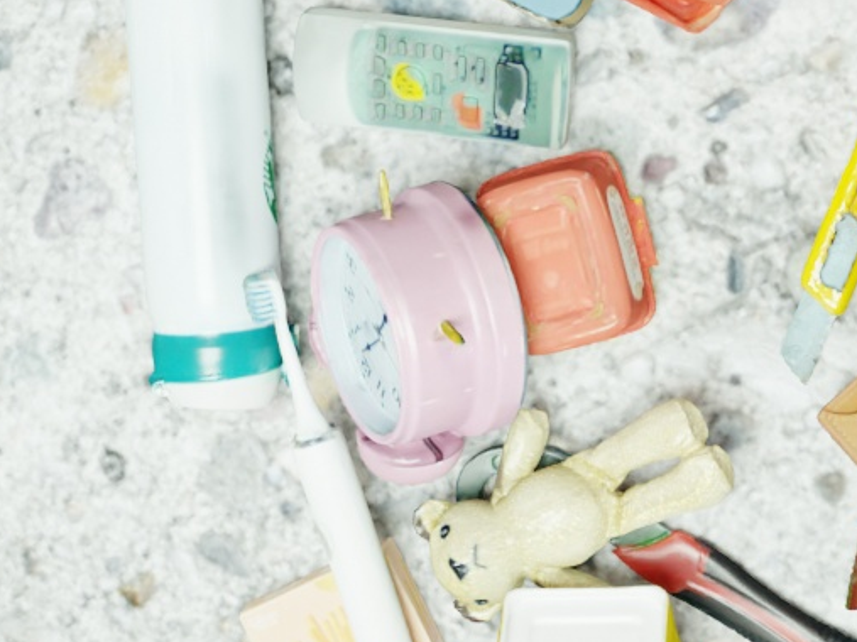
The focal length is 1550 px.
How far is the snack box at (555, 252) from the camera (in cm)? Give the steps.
Edges: (545, 159), (605, 340)
True size ≈ 8.8 cm
Size in pixels = √((605 - 545)² + (340 - 159)²) = 191 px
Depth = focal length · true size / size in pixels = 1550 · 8.8 / 191 = 71.4 cm
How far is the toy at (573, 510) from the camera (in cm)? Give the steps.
Edges: (438, 582), (694, 405)
True size ≈ 14.5 cm
Size in pixels = √((694 - 438)² + (582 - 405)²) = 311 px
Depth = focal length · true size / size in pixels = 1550 · 14.5 / 311 = 72.3 cm
